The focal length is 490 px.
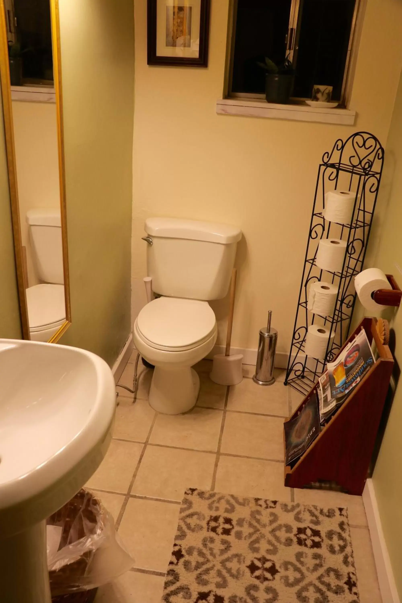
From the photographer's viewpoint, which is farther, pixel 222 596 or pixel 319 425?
pixel 319 425

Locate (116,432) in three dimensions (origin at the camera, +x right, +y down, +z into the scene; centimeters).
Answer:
(-37, 58, 216)

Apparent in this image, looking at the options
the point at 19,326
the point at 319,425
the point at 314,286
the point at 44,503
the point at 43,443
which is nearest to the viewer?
the point at 44,503

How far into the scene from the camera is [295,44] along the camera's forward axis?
2277 mm

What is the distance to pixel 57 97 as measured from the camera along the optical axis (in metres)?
1.57

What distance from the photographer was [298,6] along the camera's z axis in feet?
7.27

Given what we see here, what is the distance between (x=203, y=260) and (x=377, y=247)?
0.81 m

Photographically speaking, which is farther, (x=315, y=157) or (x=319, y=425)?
(x=315, y=157)

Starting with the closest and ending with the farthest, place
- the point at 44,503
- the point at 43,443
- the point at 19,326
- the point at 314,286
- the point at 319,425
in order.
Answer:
1. the point at 44,503
2. the point at 43,443
3. the point at 19,326
4. the point at 319,425
5. the point at 314,286

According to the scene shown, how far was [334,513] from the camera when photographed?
1814 millimetres

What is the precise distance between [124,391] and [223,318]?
67 cm

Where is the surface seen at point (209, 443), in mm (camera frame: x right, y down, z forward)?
(36, 619, 2139)

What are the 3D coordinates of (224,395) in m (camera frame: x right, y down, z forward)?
(0.12, 0.48, 2.48)

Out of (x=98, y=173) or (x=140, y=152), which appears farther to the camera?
(x=140, y=152)

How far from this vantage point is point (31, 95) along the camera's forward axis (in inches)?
55.2

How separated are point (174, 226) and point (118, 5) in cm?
95

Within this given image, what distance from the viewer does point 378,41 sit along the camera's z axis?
6.84 feet

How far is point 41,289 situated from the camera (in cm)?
159

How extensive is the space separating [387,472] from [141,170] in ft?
5.74

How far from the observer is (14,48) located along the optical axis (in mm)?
1299

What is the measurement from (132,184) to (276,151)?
2.41ft

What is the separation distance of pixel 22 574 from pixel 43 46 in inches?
55.3

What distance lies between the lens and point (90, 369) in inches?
44.9
